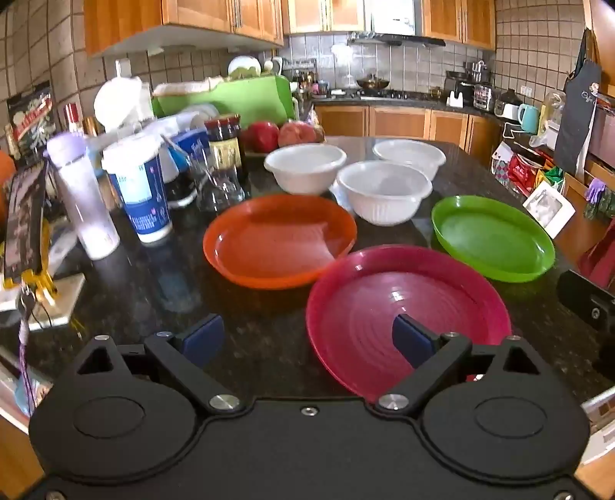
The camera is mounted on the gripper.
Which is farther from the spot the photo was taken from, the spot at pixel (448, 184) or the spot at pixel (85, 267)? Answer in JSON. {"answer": "spot at pixel (448, 184)"}
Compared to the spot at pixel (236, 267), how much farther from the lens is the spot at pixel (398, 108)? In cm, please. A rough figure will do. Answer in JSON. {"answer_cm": 200}
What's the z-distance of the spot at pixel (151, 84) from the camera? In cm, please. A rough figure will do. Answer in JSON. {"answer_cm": 98}
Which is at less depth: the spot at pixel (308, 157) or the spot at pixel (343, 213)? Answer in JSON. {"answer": "spot at pixel (343, 213)"}
